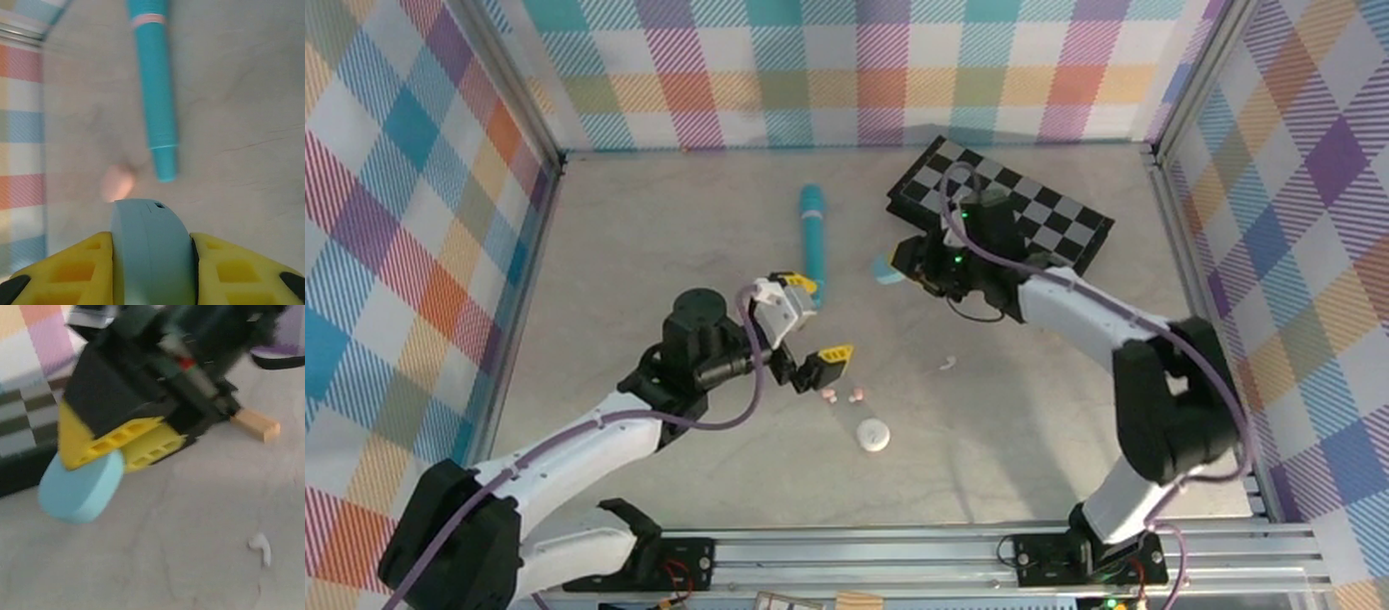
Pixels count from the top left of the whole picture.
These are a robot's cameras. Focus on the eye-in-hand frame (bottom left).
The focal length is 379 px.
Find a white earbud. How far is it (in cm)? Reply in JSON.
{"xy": [259, 542], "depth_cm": 34.7}
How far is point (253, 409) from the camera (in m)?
0.528
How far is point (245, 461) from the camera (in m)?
0.443
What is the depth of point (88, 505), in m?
0.226
